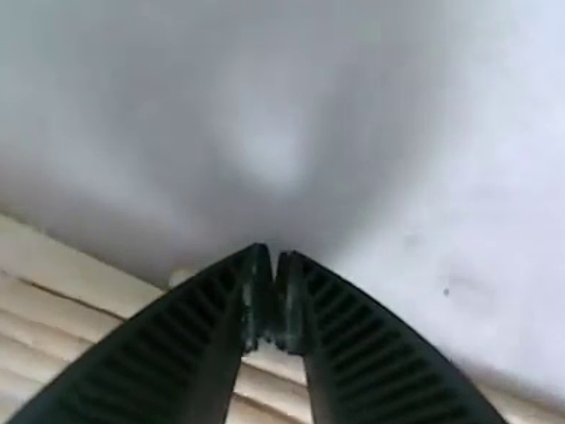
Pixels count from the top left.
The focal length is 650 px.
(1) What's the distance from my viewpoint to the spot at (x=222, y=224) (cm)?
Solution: ~13.2 cm
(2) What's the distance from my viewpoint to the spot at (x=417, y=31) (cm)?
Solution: ~11.0 cm
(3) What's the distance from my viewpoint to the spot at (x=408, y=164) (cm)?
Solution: ~12.3 cm
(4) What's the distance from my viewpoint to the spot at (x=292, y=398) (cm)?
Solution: ~14.8 cm
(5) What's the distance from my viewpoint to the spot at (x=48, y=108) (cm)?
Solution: ~12.2 cm
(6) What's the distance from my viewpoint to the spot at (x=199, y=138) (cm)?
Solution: ~12.3 cm
